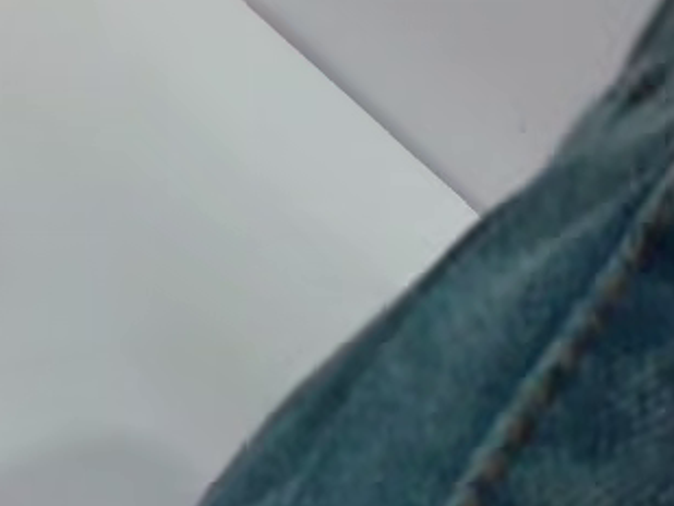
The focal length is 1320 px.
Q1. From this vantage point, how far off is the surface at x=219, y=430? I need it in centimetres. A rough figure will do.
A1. Maybe 37 cm.

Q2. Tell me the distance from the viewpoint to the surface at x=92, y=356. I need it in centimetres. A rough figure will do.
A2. Approximately 39 cm.

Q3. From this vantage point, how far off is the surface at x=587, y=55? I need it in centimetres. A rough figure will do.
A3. Estimated at 42 cm.

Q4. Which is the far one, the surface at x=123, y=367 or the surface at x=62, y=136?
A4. Looks like the surface at x=62, y=136.

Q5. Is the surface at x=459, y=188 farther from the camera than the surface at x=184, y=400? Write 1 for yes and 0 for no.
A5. 1

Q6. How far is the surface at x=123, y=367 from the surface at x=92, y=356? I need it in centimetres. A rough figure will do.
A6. Around 1 cm.

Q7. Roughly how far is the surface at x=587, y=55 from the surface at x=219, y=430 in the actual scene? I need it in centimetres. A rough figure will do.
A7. Close to 16 cm.

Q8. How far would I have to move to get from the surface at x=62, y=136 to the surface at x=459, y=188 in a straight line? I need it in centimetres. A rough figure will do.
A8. My estimate is 15 cm.

